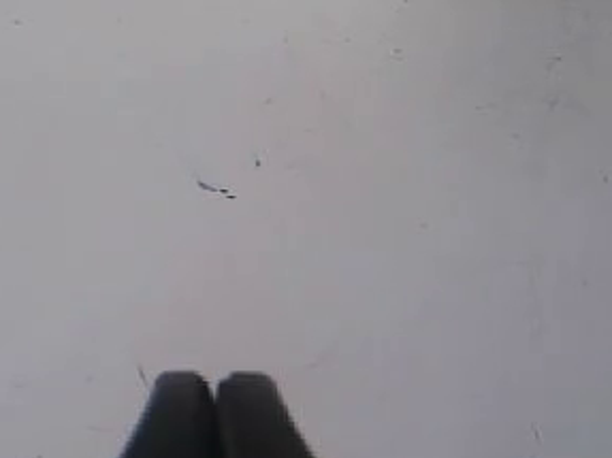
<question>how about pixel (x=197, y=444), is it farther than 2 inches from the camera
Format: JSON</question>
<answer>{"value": true}</answer>
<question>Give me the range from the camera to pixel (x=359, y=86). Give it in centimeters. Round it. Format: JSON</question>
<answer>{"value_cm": 35}</answer>
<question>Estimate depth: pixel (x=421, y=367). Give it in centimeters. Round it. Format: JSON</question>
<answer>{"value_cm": 27}</answer>
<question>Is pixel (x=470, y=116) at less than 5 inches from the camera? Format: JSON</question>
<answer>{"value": false}</answer>
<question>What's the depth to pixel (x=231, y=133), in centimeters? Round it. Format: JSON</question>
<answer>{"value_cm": 34}</answer>
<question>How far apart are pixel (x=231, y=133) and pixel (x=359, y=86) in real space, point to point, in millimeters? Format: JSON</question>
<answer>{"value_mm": 45}</answer>
